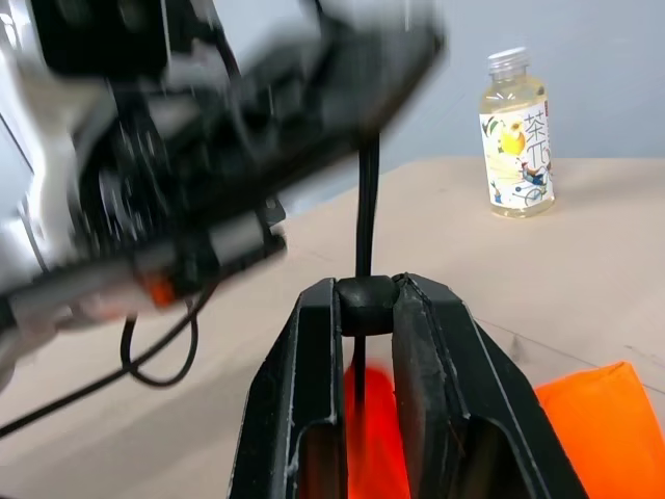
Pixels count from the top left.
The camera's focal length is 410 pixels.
Prompt: At what distance from the camera does the point at x=131, y=272 appear?
Response: 0.11 metres

Prompt: The point at x=47, y=246 and the point at x=268, y=397: which of them is farther from the lens?
Response: the point at x=47, y=246

Prompt: Depth reading at the point at x=373, y=75?
Response: 0.07 metres

Prompt: How far off is the point at x=92, y=104 from the point at x=215, y=176?
Response: 0.06 metres

Prompt: Does the camera see the point at x=435, y=38 from a shorter distance than the point at x=92, y=104?
Response: yes

Prompt: How much distance separates the camera from the point at x=215, y=176?
Response: 0.09 metres

